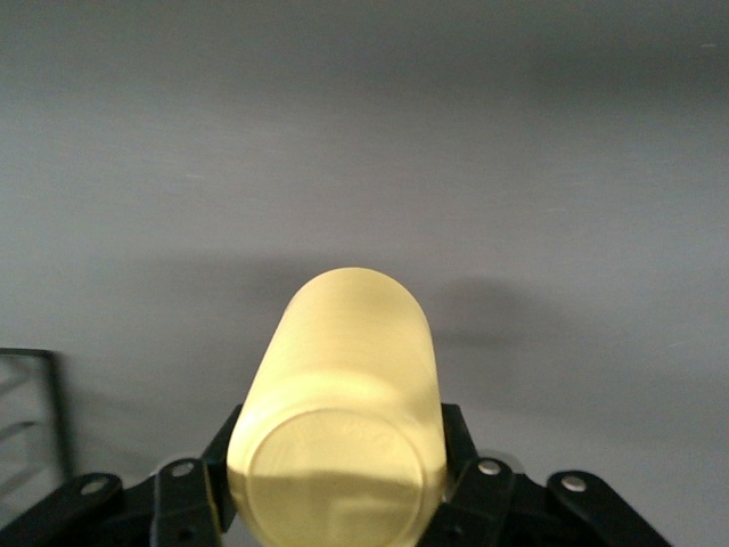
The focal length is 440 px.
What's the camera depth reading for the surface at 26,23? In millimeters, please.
297
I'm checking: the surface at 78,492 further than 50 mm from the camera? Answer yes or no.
yes
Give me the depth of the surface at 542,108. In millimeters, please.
250
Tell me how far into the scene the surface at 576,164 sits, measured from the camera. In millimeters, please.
252
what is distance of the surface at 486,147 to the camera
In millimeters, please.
259
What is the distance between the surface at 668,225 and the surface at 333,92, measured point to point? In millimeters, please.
211
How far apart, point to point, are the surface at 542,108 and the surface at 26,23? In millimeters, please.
342
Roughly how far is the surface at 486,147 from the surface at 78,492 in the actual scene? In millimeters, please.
244
